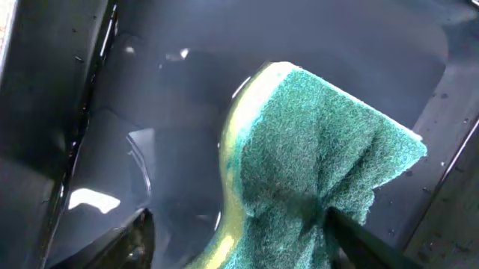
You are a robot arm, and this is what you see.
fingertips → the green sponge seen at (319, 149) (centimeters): 4.2
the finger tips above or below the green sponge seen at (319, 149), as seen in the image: below
